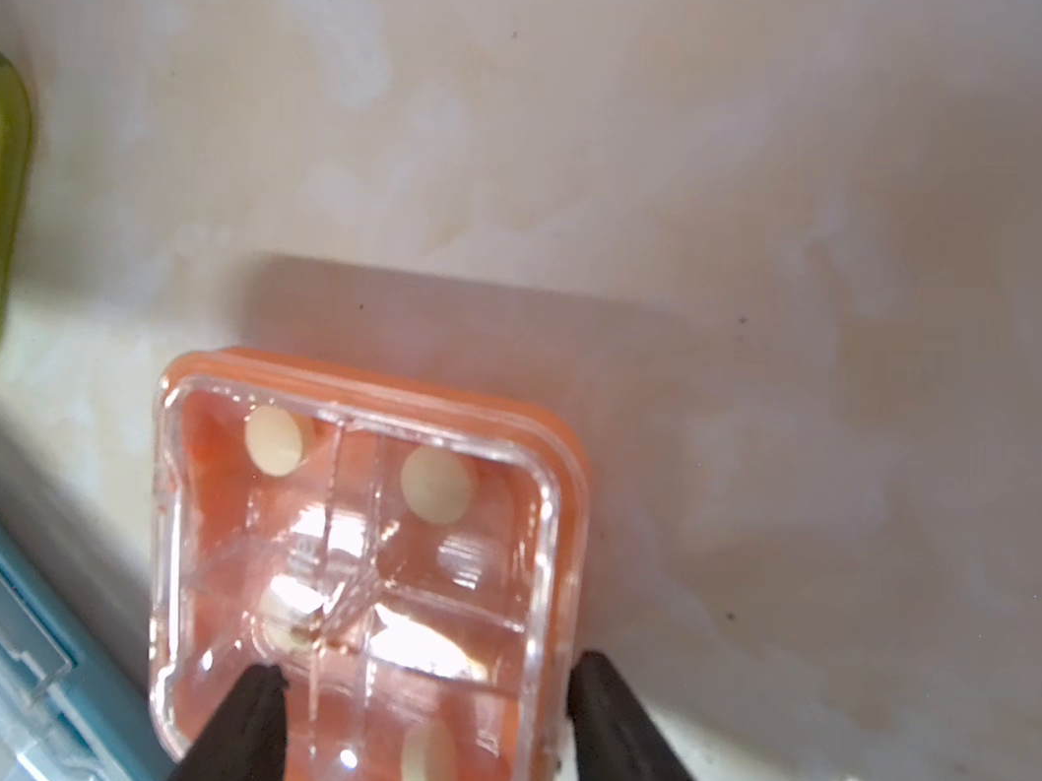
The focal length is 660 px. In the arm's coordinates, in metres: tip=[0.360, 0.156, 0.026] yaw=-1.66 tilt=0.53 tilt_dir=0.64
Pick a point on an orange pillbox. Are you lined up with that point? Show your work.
Orange pillbox: pixel (364, 621)
Going straight down, the gripper lands at: (437, 707)
Error right in the picture ≈ -0.012 m
Error up in the picture ≈ 0.010 m
Picture right, in the arm's axes = (cos(yaw), sin(yaw)) = (cos(-1.66), sin(-1.66)) = (-0.089, -0.996)
Picture up, in the arm's axes = (-sin(yaw), cos(yaw)) = (0.996, -0.089)
Move = error right × picture right + error up × picture up = -0.012 × (-0.089, -0.996) + 0.010 × (0.996, -0.089) = (0.011, 0.011) m
Goal = tip + move = (0.360, 0.156) + (0.011, 0.011) = (0.371, 0.167) m
Distance to move = √(0.011² + 0.011²) = 0.016 m
Lined up (within 0.02 m)? 0.016 < 0.02, so yes
